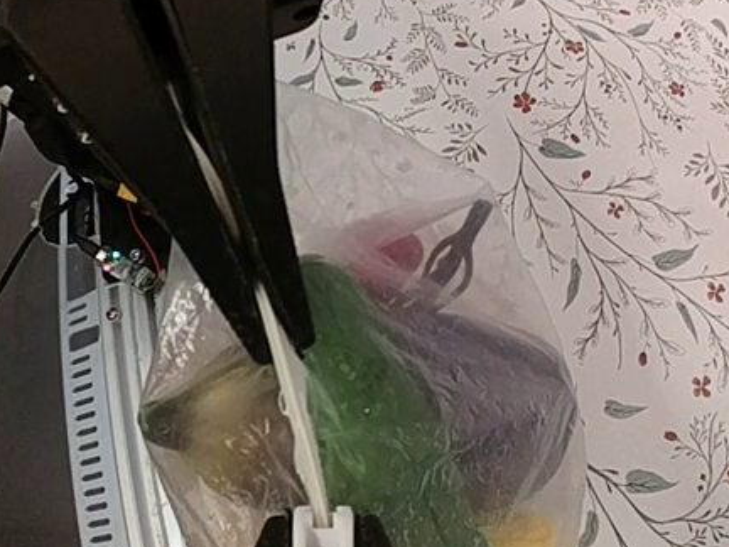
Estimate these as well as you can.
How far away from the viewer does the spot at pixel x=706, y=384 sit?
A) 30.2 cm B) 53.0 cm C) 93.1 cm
A)
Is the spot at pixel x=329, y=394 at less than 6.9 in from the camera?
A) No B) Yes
B)
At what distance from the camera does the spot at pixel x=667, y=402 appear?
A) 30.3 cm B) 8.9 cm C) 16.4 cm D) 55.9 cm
A)
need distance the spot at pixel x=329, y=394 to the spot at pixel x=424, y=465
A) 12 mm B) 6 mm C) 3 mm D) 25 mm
D)
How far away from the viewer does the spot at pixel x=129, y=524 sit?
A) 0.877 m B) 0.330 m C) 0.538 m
B)
